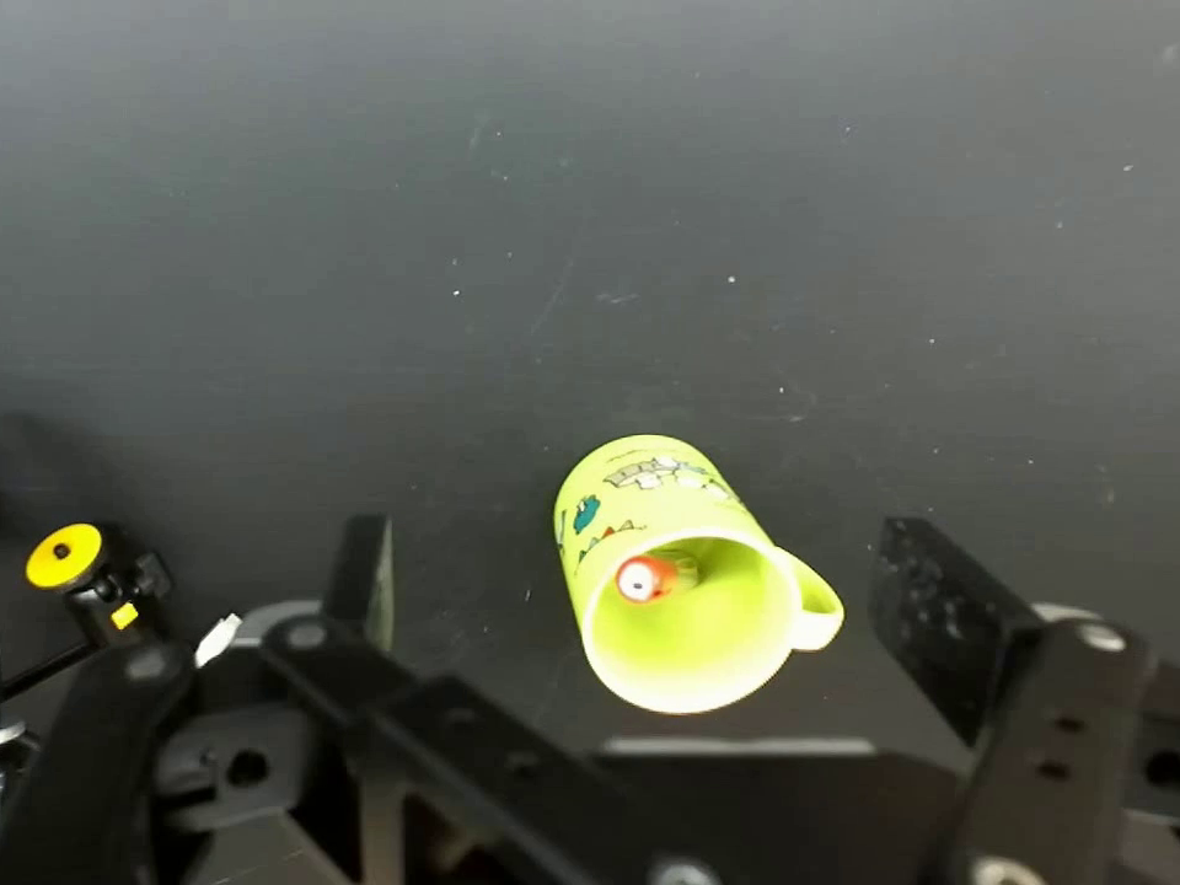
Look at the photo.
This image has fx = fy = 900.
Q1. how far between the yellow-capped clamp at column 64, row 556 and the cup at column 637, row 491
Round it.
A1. 25 cm

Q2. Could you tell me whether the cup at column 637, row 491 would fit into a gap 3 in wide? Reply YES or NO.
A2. NO

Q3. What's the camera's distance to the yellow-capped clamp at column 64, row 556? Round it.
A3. 40 cm

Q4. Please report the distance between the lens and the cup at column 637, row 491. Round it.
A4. 37 cm

